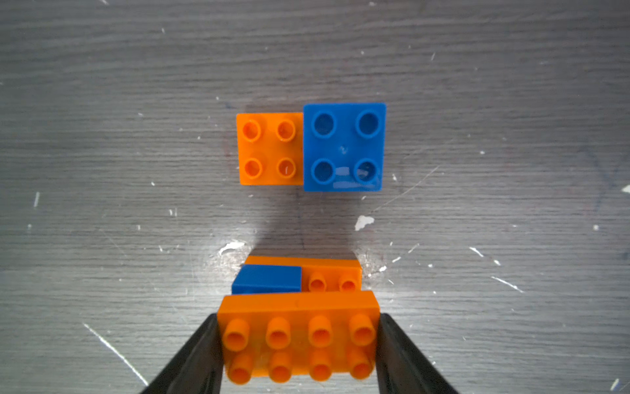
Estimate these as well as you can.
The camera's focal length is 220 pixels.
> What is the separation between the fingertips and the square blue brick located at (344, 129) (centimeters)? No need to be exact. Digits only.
8
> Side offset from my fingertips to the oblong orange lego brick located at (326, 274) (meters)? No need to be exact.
right 0.01
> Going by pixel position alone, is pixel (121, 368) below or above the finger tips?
below
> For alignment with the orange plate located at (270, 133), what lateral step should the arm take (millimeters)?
left 17
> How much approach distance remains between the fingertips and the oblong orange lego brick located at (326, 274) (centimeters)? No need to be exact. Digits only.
2
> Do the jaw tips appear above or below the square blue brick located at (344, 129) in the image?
below
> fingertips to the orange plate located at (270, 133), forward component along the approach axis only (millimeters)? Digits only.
42
